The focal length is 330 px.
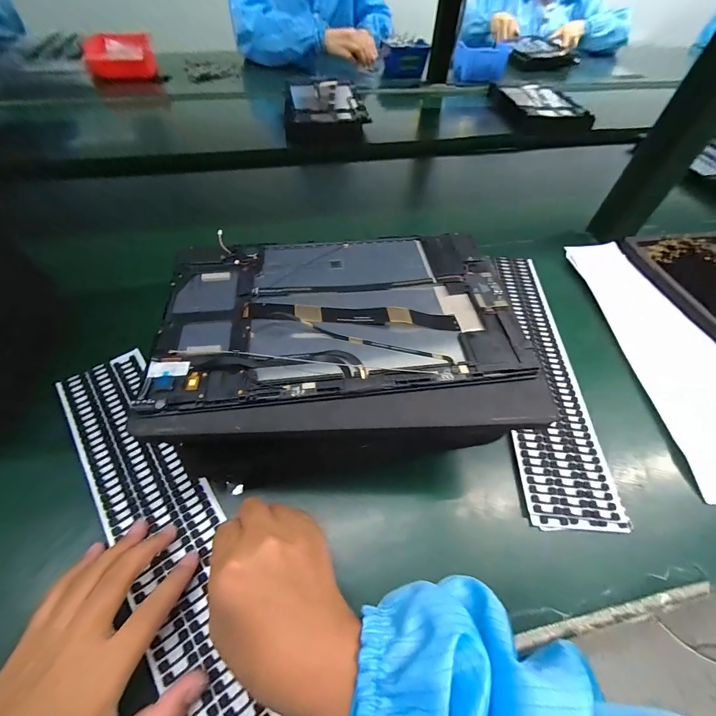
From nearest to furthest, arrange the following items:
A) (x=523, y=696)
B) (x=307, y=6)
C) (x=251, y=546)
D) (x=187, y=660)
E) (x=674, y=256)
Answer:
1. (x=523, y=696)
2. (x=251, y=546)
3. (x=187, y=660)
4. (x=674, y=256)
5. (x=307, y=6)

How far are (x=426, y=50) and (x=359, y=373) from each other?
104.1cm

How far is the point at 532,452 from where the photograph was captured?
273 mm

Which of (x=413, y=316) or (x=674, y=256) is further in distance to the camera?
(x=674, y=256)

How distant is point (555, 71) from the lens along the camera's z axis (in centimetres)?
101.3

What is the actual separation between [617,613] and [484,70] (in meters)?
1.131

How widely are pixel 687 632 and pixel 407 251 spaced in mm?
1181

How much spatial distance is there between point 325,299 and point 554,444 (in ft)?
0.724

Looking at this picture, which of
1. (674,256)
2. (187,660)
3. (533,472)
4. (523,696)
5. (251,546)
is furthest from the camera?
(674,256)

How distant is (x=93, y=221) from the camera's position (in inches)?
26.42

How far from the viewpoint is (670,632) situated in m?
0.804

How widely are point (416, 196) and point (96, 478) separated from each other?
1112 millimetres

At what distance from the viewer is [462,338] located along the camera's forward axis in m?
0.223

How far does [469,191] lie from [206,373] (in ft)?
2.895

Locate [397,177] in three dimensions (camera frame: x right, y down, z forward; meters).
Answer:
(0.163, -0.741, 1.376)

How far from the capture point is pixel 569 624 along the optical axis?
214 millimetres

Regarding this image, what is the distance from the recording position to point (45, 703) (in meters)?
0.156

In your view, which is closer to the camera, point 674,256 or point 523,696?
point 523,696

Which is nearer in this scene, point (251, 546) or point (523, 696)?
point (523, 696)

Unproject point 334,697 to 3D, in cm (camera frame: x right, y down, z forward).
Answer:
(-1.1, 16.0, 15.8)

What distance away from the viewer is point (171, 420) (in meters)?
0.186

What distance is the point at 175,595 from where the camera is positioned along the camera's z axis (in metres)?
0.202

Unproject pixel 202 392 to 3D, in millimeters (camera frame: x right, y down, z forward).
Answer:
(-89, 20, 193)
